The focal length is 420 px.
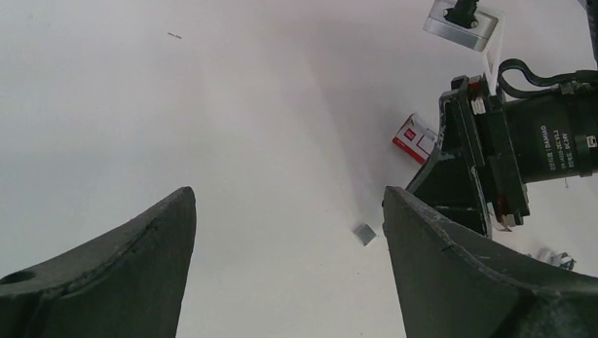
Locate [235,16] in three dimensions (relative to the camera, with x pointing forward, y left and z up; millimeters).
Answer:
(416, 64, 154)

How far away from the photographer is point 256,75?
0.388 meters

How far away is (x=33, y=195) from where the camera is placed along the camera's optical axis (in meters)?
0.273

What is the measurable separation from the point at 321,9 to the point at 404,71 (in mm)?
117

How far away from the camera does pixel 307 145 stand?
1.211ft

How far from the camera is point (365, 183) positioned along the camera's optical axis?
0.371 meters

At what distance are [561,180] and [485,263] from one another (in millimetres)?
463

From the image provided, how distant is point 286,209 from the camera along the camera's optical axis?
0.333 meters

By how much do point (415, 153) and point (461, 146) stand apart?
126 millimetres

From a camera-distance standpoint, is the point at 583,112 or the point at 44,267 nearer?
the point at 44,267

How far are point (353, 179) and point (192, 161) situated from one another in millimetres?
138

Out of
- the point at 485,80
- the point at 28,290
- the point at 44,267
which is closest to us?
the point at 28,290

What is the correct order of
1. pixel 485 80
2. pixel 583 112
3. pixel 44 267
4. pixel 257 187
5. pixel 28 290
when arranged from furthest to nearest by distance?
pixel 257 187 > pixel 485 80 > pixel 583 112 > pixel 44 267 > pixel 28 290

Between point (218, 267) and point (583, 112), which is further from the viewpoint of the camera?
point (218, 267)

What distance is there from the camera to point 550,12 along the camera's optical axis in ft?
2.165

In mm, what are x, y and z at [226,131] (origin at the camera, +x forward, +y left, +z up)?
(348, 60, 32)

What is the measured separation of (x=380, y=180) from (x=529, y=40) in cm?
38.6

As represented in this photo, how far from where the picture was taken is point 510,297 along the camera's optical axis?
2.54 inches

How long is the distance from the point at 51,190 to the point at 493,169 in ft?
0.942

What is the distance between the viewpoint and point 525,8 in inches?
25.13

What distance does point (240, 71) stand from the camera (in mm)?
384

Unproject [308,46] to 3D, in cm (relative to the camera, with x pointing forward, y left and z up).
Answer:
(43.1, -0.9, 12.8)

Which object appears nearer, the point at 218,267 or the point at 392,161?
the point at 218,267
